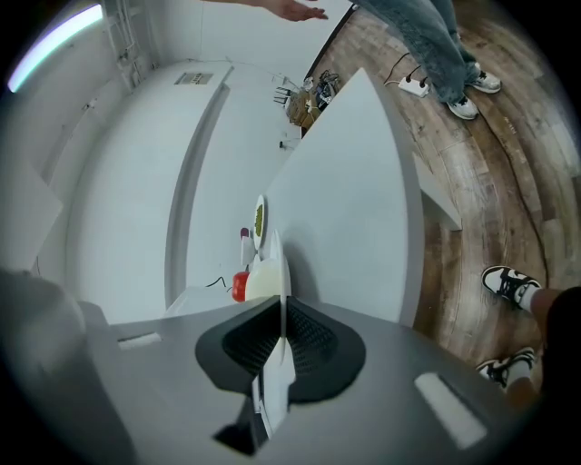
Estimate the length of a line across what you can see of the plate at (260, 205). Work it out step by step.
Physical size ≈ 14.3 cm
Edge pixels: (258, 249), (261, 195)
Size in pixels = √((261 − 258)² + (249 − 195)²) = 54 px
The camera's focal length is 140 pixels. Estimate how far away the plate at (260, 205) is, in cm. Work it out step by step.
Depth = focal length × physical size ÷ size in pixels = 140 × 14.3 ÷ 54 = 37.1 cm
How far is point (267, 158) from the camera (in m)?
1.563
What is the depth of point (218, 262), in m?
1.275
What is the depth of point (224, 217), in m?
1.342
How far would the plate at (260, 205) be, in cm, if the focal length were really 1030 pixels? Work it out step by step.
Depth = focal length × physical size ÷ size in pixels = 1030 × 14.3 ÷ 54 = 272.8 cm
